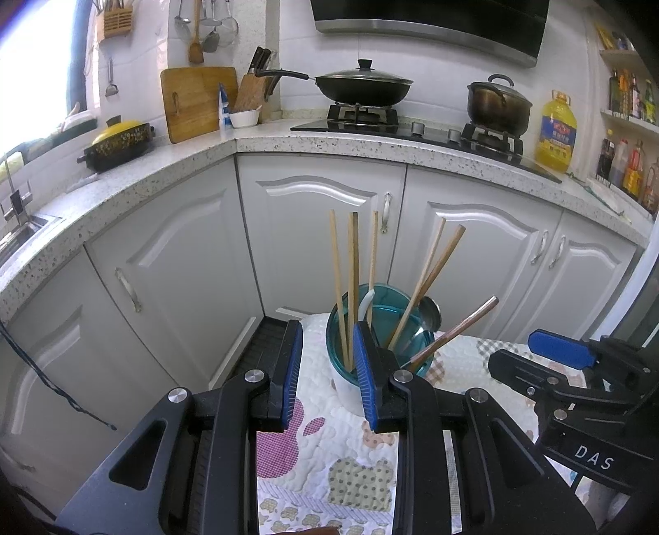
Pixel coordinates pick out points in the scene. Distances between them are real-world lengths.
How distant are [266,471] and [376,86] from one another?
2.889 ft

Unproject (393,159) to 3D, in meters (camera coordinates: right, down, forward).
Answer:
(0.144, -0.235, 0.497)

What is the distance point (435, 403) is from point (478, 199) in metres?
0.582

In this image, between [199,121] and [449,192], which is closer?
[449,192]

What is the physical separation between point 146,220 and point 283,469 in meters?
0.471

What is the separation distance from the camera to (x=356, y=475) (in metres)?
0.229

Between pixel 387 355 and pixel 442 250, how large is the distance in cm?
59.1

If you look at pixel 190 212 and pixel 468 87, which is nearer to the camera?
pixel 190 212

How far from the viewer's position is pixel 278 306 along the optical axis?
0.960 m

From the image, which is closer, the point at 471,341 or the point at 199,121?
the point at 471,341

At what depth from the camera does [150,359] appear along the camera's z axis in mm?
443

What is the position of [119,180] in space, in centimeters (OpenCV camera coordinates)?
(-42.0, -18.1, 36.5)

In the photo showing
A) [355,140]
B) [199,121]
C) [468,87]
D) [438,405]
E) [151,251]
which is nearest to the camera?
[438,405]

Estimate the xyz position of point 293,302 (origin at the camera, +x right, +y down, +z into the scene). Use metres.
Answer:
(-0.117, 0.122, 0.915)

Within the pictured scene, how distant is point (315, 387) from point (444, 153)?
50.3 cm

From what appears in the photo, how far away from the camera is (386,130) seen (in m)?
0.594

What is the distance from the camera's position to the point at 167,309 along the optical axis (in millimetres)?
491

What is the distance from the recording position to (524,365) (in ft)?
0.326

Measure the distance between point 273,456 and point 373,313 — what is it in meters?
0.228

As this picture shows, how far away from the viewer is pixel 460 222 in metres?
0.550

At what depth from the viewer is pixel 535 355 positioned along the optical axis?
1.094ft

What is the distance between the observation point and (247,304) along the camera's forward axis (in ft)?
2.881

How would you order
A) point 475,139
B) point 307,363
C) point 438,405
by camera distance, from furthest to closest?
point 475,139 > point 307,363 > point 438,405
